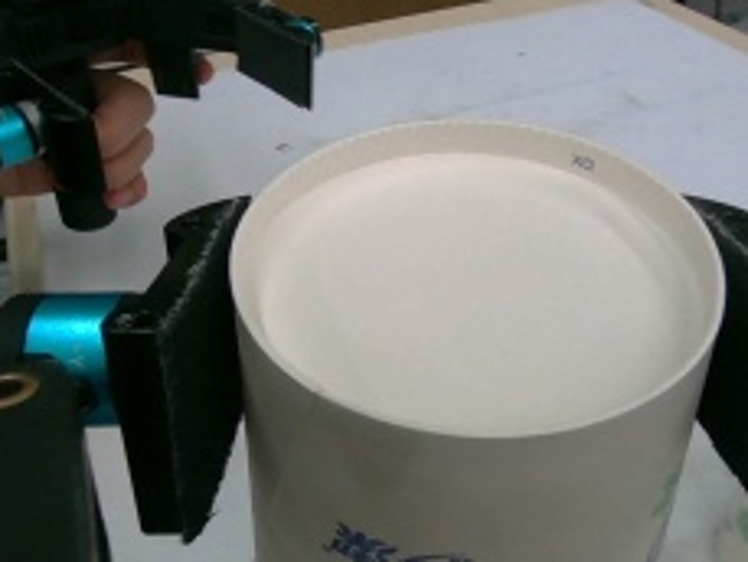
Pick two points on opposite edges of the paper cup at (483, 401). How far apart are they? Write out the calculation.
True size ≈ 5.2 cm
Edges: (246, 401), (697, 401)
Size in the image = 697 − 246 = 451 px
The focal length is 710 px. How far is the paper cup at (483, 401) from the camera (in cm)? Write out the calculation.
Depth = focal length × true size ÷ size in the image = 710 × 5.2 ÷ 451 = 8.2 cm
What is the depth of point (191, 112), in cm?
47.1
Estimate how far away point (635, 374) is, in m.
0.08
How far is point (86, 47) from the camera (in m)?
0.25
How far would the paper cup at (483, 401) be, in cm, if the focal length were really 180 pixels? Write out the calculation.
Depth = focal length × true size ÷ size in the image = 180 × 5.2 ÷ 451 = 2.1 cm
